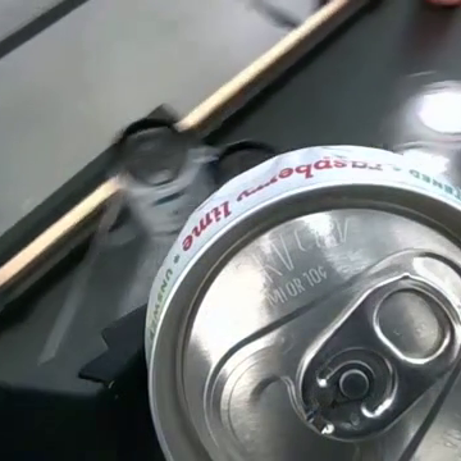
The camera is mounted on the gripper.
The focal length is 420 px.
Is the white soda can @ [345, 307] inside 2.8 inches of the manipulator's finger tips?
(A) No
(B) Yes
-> (B) Yes
